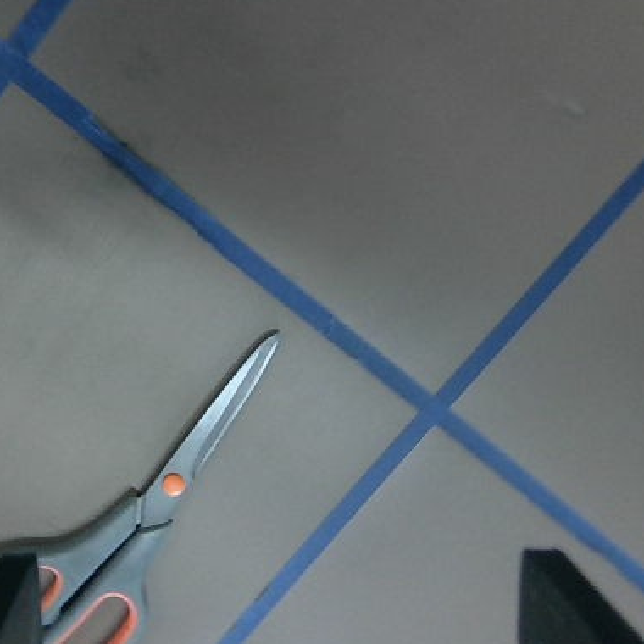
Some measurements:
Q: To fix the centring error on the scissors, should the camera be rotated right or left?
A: left
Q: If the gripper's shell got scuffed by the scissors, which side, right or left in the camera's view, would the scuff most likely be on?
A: left
